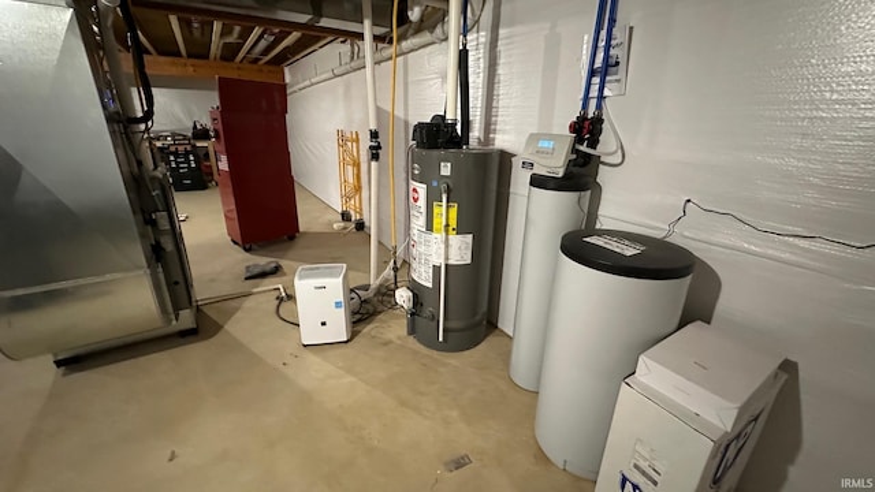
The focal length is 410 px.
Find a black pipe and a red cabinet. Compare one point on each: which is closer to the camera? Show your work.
Black pipe: pixel (464, 96), depth ≈ 254.5 cm
Red cabinet: pixel (254, 161), depth ≈ 423.8 cm
Depths: 254.5 < 423.8
Closer: black pipe
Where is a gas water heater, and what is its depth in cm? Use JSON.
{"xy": [451, 245], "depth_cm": 245.5}
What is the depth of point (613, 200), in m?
2.111
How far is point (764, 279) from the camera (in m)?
1.675
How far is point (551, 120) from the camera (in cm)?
232.3
